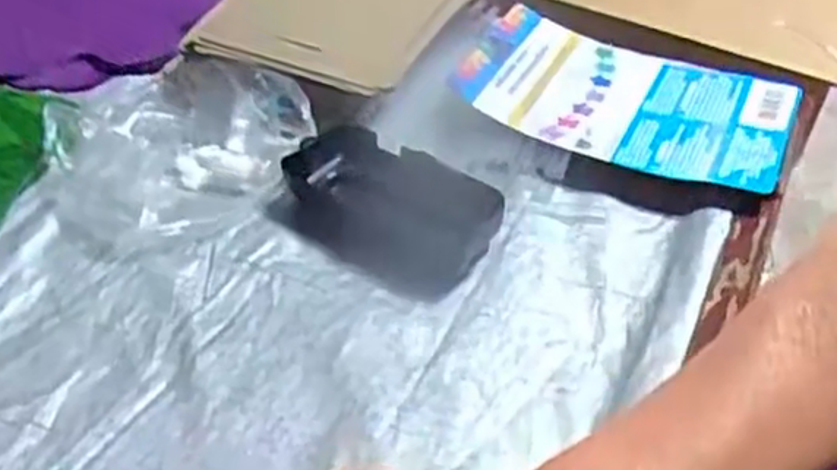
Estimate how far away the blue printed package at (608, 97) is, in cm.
54.6
